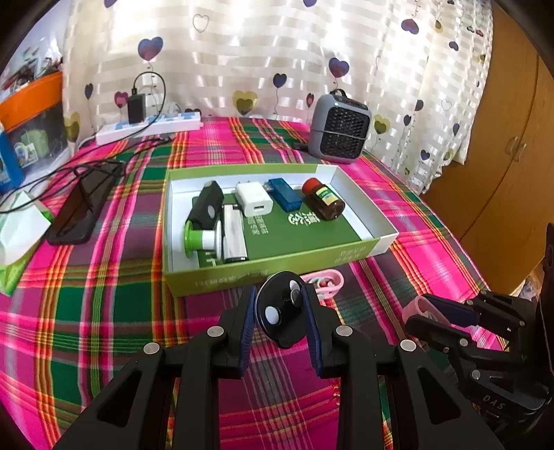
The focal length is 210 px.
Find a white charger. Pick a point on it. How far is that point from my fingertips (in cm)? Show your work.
Where the fingertips would meet: pixel (276, 290), depth ≈ 13.1 cm
White charger: pixel (255, 204), depth ≈ 22.8 cm
Ahead = object depth - fingertip depth = 22.8 - 13.1 = 9.7 cm
Right of the fingertips ≈ -2.3 cm
Down from the fingertips ≈ -6.8 cm
Straight-line distance = √(ahead² + right² + down²) = √(9.7² + (-2.3)² + (-6.8)²) = 12.1 cm
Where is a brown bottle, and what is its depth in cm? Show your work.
Pixel: (323, 204)
Edges: (304, 183), (338, 217)
Apparent size = √((338 - 304)² + (217 - 183)²) = 48 px
Actual size ≈ 6.1 cm
Depth = focal length × actual size / apparent size = 210 × 6.1 / 48 = 26.7 cm
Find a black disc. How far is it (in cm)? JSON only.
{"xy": [280, 313], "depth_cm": 11.0}
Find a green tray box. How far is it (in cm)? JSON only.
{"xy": [254, 275], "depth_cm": 16.8}
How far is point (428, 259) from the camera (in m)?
0.252
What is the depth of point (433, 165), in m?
0.734
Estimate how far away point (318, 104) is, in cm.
32.2
